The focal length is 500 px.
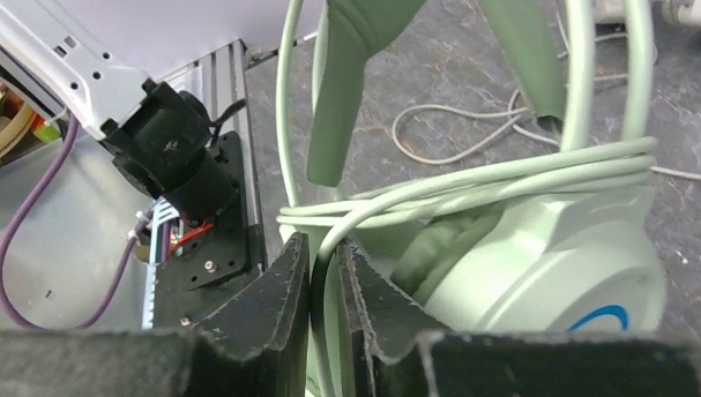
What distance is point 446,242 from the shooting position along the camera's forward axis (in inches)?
5.54

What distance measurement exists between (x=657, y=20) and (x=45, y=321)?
2.190 ft

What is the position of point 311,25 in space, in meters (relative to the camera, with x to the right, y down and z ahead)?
(-0.058, -0.252, 0.719)

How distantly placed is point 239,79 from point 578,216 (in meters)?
0.591

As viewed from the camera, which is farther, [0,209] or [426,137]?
[0,209]

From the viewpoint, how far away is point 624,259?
5.51 inches

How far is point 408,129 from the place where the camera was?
19.20 inches

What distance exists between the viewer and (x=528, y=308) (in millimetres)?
129

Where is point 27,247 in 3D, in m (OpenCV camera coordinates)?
(-0.408, 0.062, 0.609)

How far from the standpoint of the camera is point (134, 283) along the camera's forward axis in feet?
1.644

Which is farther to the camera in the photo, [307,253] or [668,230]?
[668,230]

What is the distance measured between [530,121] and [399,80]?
15.7cm

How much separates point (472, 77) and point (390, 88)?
87 mm

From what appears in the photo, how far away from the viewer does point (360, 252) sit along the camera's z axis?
4.96 inches

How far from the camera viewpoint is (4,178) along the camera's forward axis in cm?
74.1

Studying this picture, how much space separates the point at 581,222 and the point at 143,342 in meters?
0.127

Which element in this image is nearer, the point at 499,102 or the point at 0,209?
the point at 499,102

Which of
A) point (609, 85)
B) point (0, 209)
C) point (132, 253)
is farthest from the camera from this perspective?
point (0, 209)

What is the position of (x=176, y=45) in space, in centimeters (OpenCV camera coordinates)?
(-25.7, -22.5, 71.6)

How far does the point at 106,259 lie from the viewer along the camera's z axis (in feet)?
1.762

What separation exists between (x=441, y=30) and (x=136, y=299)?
1.422 feet

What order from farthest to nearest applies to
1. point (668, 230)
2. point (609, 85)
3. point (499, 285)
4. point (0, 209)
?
1. point (0, 209)
2. point (609, 85)
3. point (668, 230)
4. point (499, 285)

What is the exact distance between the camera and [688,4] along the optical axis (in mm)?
367
